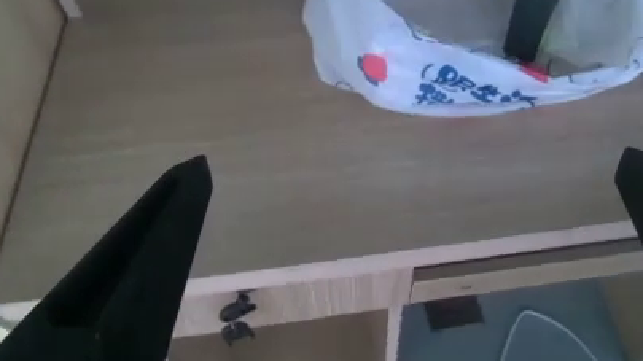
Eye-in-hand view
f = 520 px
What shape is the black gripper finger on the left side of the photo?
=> It is a long wedge that narrows to a blunt tip.
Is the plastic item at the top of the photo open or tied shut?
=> Open at the top
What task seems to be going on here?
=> Possibly handling something at a desk
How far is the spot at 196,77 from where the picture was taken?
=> approx. 20.0 in
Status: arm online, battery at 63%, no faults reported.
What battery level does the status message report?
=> The battery level is 63%.
